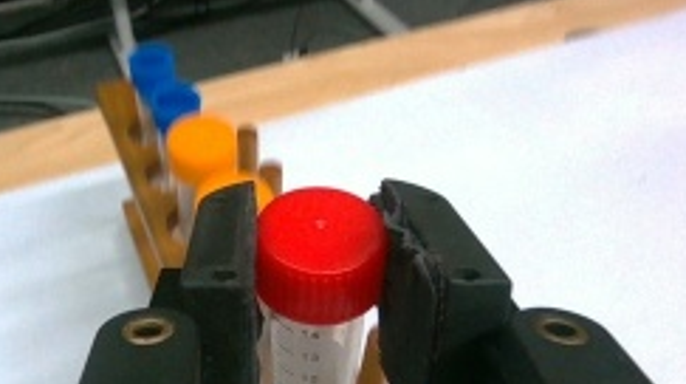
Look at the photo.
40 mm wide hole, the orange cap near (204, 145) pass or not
Yes
